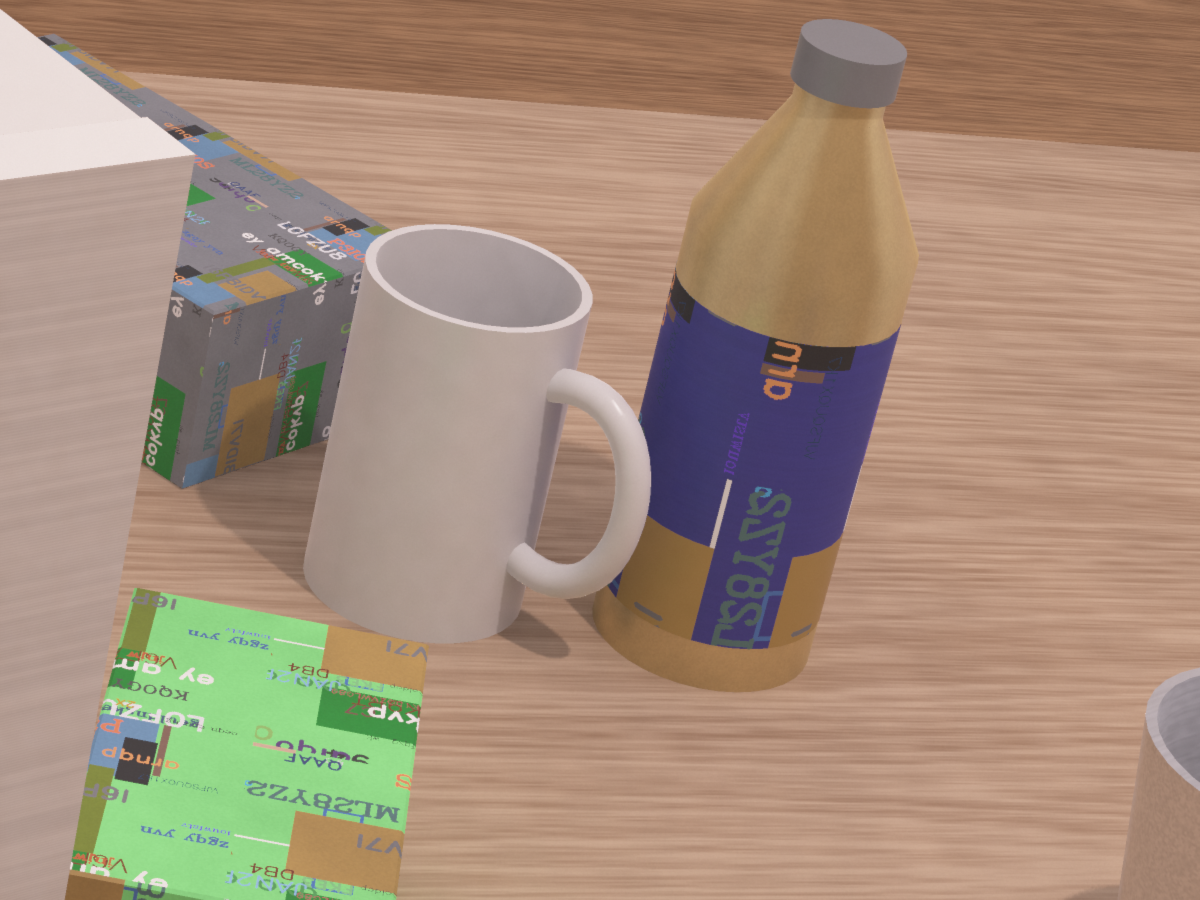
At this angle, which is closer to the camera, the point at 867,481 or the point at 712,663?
the point at 712,663

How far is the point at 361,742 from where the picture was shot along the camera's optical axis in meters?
0.902

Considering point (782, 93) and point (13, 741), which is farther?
point (782, 93)

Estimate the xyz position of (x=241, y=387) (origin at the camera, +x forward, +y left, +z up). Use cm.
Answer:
(113.3, 10.8, 1.9)

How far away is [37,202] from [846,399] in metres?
0.509

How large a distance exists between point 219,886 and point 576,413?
415 mm

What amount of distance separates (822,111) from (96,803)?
0.303 meters

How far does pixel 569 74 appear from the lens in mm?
3691

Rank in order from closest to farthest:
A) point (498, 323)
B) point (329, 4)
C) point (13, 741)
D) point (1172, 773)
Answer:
1. point (13, 741)
2. point (1172, 773)
3. point (498, 323)
4. point (329, 4)

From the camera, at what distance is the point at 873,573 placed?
117.9cm

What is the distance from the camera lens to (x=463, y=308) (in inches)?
43.51

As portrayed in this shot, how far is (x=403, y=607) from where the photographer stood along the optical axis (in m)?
1.081

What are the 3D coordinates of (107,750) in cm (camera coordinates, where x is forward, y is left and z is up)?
(87.7, 11.4, -7.0)

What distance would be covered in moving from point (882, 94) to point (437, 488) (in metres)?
0.166

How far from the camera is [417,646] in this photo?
94.6cm

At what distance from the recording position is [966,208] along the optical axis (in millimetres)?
1451

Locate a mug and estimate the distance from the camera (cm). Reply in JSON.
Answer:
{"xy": [461, 438], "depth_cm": 105.5}

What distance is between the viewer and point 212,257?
1.137 meters
